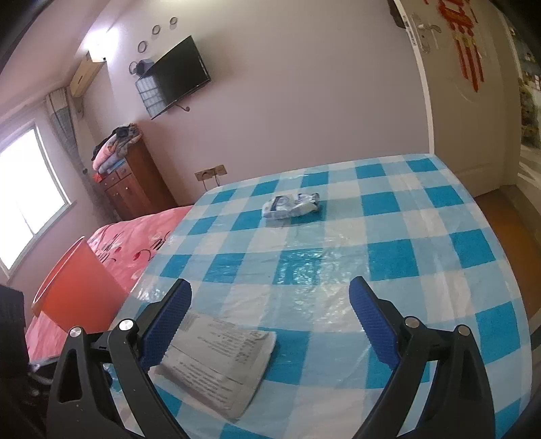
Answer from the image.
1. What's the depth of the spot at (341,344) in this frame (metres)? Roughly is fine. Reply in plain English.
The distance from the camera to the spot at (341,344) is 0.16 m.
2. Can you see the wrapper? Yes or no?
Yes.
3. Of the spot at (245,241) and the bed, which has the smaller depth? Reply in plain English.
Between the spot at (245,241) and the bed, the one more in the foreground is the spot at (245,241).
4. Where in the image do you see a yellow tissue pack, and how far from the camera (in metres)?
This image doesn't seem to have a yellow tissue pack in it.
5. Would the packet at (216,368) be more than 0.07 m from the camera in this shot? Yes or no?
Yes.
6. Tell me the distance from the viewpoint to the spot at (221,329). (in metres) Roughly is fine. Reply in plain English.
Relative to the camera, the spot at (221,329) sits at a depth of 0.19 m.
